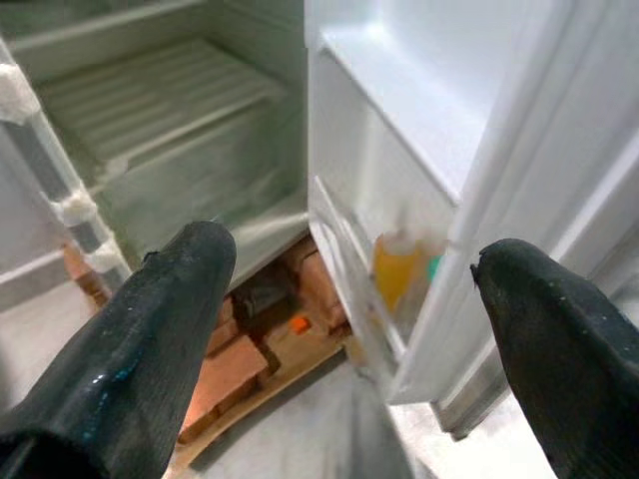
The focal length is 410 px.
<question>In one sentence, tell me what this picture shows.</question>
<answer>Your two dark gripper fingers are in front of an open, mostly empty refrigerator raised on reddish bricks, with a bottle of yellow-orange liquid in its door.</answer>
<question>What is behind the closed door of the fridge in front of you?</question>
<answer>The fridge door isn't closed; it's open, showing the shelves inside.</answer>
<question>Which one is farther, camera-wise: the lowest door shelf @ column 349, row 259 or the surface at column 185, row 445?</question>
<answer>the surface at column 185, row 445</answer>
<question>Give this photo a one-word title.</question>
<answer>Refrigerator</answer>
